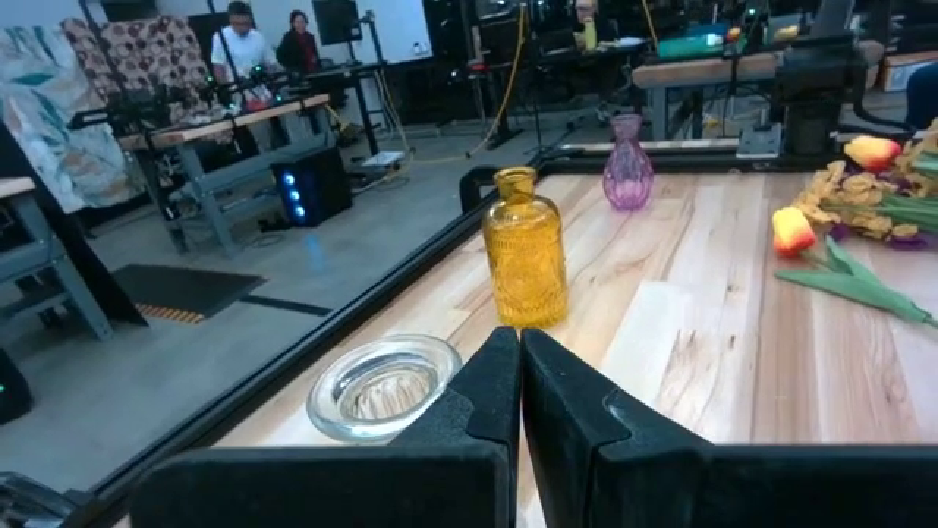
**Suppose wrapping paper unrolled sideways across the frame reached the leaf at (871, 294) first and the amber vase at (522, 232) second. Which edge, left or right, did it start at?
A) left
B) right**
B) right

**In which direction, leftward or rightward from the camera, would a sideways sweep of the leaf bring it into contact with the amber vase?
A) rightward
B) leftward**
B) leftward

